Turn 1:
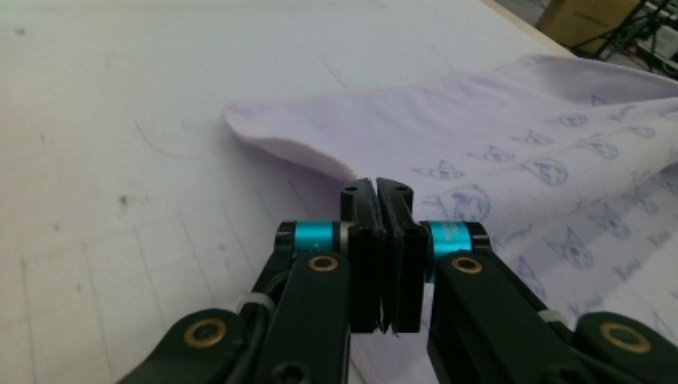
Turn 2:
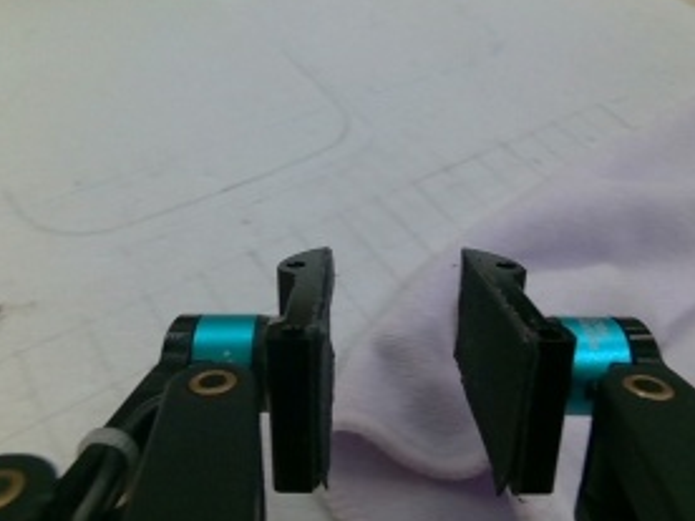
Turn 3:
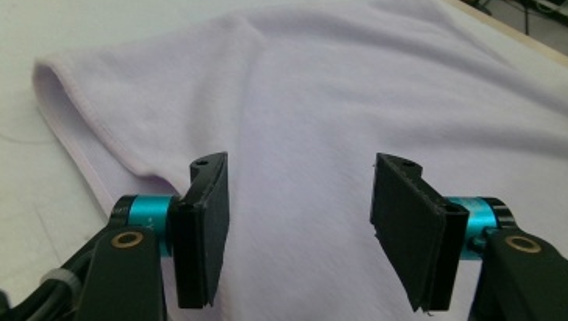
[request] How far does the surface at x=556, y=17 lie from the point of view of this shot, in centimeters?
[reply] 260.6 centimetres or so.
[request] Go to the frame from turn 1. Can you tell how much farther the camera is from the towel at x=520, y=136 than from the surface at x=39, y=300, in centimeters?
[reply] 13.4 centimetres farther.
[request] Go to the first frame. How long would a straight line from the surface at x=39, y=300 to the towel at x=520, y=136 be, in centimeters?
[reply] That's roughly 29.5 centimetres.
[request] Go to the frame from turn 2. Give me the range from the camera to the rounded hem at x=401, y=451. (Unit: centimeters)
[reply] It's roughly 14.6 centimetres from the lens.
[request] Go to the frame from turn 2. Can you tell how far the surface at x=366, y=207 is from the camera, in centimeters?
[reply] Looks like 22.0 centimetres.
